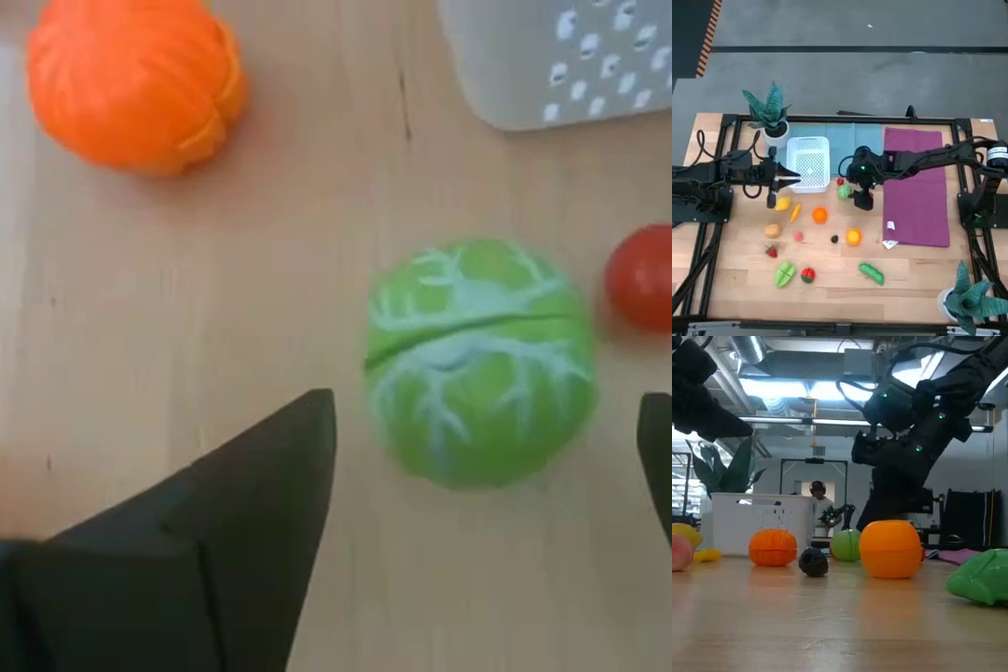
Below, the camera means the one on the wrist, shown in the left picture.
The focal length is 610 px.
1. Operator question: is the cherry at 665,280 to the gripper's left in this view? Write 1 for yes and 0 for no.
0
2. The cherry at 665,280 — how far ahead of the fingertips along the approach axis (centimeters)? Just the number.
3.3
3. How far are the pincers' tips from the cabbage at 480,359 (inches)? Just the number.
0.5
